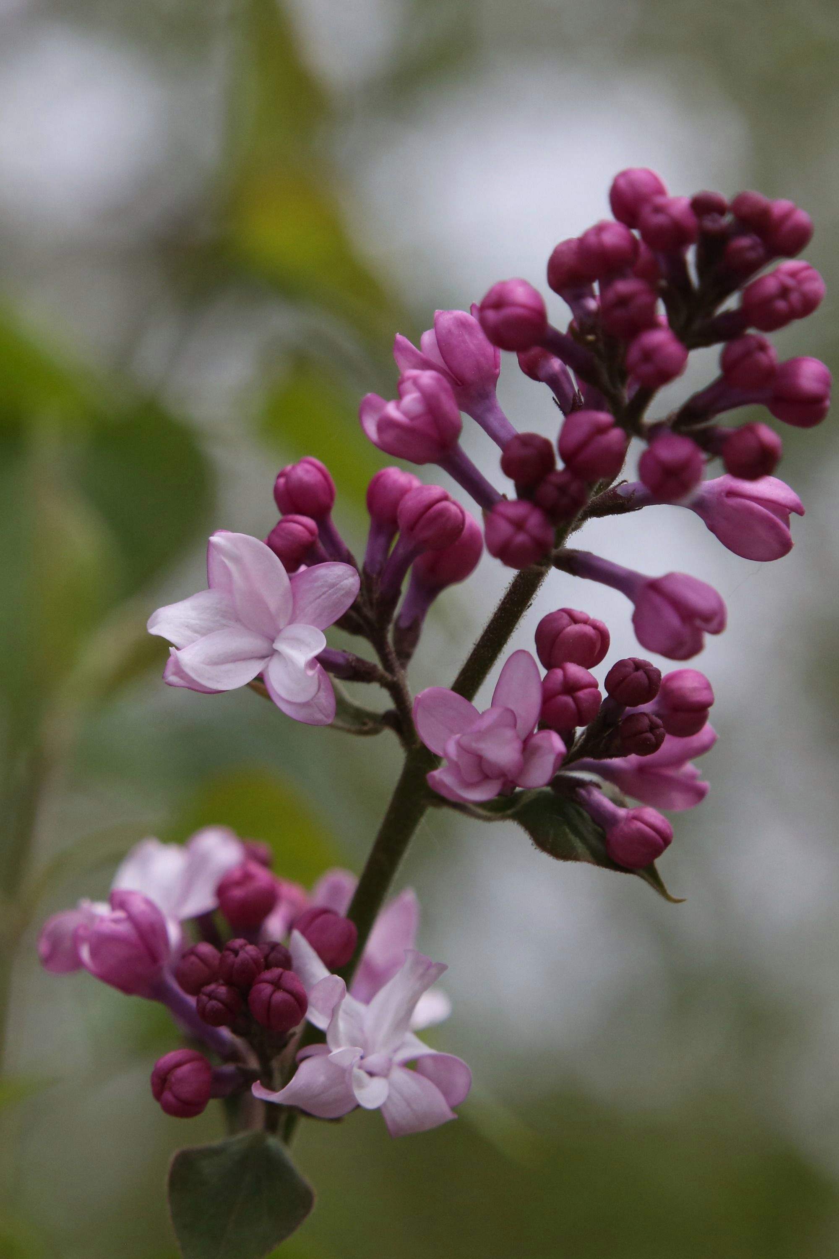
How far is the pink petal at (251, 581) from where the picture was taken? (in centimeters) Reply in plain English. 18.0 cm, roughly.
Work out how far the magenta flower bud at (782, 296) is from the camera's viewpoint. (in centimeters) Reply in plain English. 17.0 cm or so.
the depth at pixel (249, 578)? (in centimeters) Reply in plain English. Around 18.0 cm.
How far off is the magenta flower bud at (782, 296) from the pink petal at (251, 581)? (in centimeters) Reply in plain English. Approximately 6.3 cm.
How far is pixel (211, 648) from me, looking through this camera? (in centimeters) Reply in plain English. Approximately 17.8 cm.
